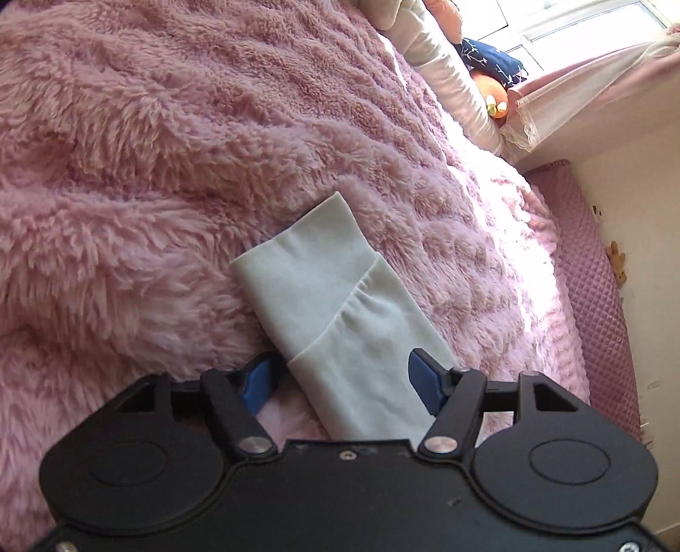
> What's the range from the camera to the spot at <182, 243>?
11 cm.
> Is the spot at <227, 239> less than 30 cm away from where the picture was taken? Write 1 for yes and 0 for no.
1
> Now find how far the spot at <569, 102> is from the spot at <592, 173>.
97 cm.
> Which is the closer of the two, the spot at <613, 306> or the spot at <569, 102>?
The spot at <569, 102>.
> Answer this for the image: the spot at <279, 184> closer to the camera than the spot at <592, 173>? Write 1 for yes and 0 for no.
1
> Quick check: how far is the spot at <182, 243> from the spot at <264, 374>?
6 cm.
